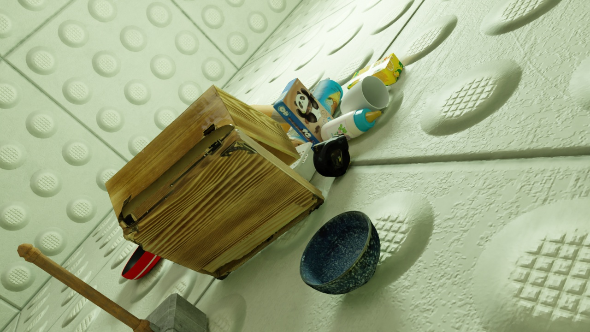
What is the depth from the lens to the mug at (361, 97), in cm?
88.0
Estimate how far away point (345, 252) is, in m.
0.509
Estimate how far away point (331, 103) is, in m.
0.961
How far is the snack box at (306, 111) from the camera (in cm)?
90.6
